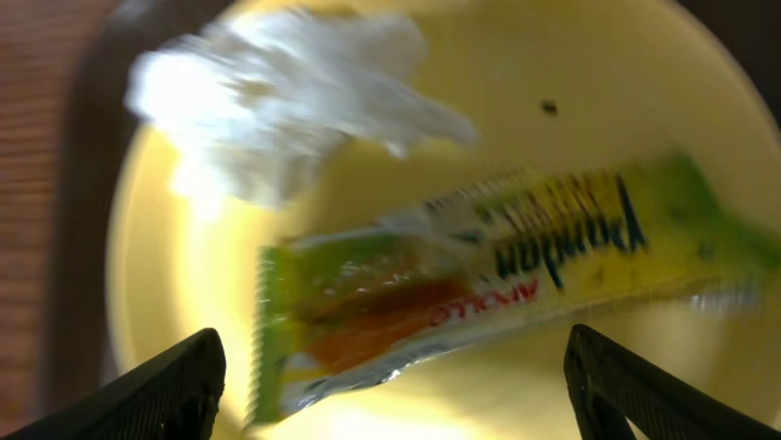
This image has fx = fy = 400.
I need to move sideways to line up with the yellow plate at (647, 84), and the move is 7 cm to the right.
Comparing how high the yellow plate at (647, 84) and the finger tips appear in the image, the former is higher.
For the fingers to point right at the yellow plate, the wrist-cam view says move up.
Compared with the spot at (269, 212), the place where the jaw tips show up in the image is lower.
